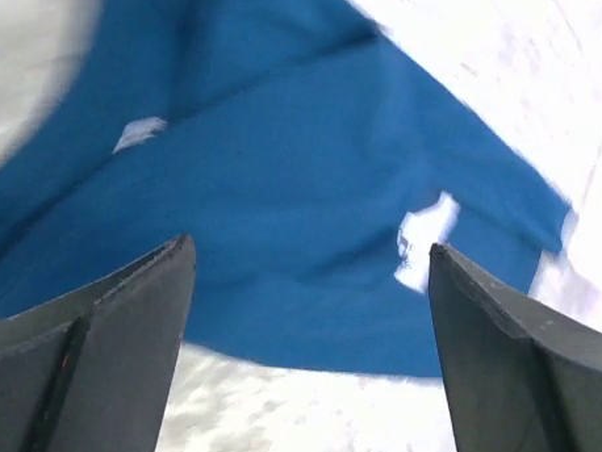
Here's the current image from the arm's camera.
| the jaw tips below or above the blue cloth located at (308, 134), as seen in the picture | below |
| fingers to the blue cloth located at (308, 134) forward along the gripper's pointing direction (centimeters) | 14.8 |
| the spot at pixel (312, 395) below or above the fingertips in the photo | below |
